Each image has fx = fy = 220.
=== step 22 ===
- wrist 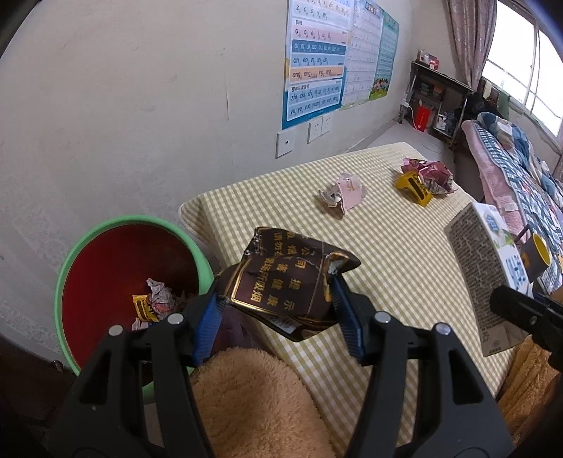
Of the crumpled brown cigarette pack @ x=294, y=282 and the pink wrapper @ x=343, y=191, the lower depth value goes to the crumpled brown cigarette pack.
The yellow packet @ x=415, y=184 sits 0.333 metres from the camera.
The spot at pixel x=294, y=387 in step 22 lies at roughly 0.147 metres from the camera.
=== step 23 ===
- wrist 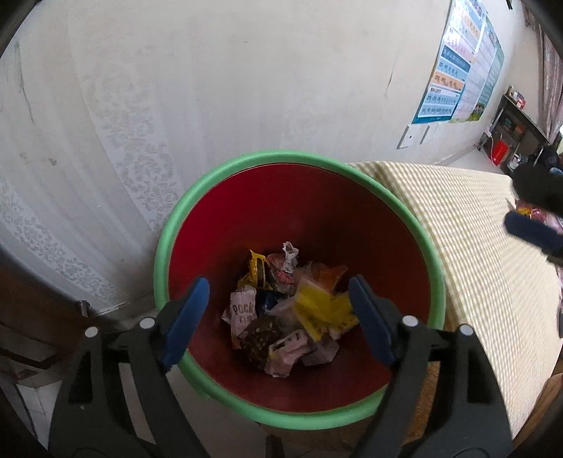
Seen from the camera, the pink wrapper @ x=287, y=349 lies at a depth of 0.247 metres.
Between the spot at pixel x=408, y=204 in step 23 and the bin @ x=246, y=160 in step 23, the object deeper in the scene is the spot at pixel x=408, y=204 in step 23.
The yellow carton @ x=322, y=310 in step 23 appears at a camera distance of 0.240 metres.
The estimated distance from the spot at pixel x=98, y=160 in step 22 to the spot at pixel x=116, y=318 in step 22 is 0.284 metres.
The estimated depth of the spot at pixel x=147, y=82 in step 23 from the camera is 0.173 metres.
